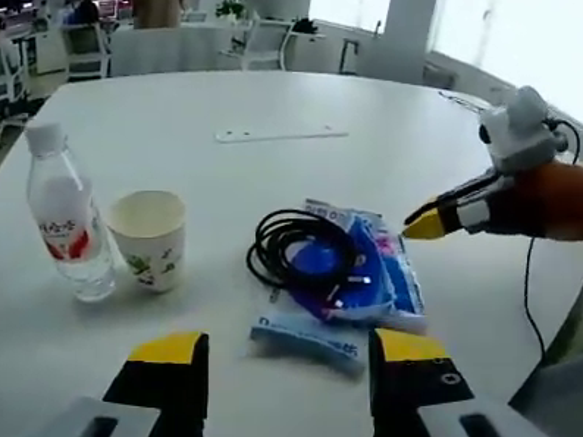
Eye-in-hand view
The surface at (59, 18) and the surface at (478, 93) are 5.97 m apart.
Measured from the camera, the surface at (82, 179) is 0.20 m away.
The distance of the surface at (332, 244) from the surface at (263, 302) is about 0.11 m.
Seen from the camera, the surface at (478, 93) lies at a depth of 2.16 m.
In the real scene, the surface at (335, 13) and the surface at (82, 179) are separated by 4.41 m, point to point.
Taking the surface at (332, 244) as the reference, the surface at (529, 37) is farther away by 1.24 m.
Measured from the camera, the surface at (335, 13) is 3.55 m away.
The estimated depth of the surface at (59, 18) from the camera is 3.20 m.
